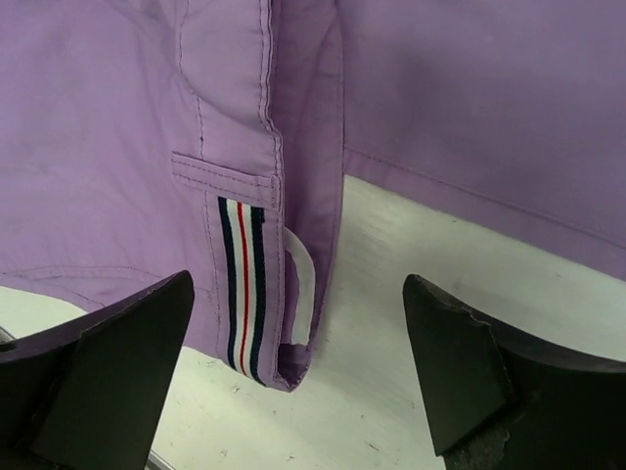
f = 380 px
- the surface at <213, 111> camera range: 134 mm.
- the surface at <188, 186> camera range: 155 mm.
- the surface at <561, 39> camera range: 119 mm.
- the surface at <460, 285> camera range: 155 mm.
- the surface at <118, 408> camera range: 93 mm.
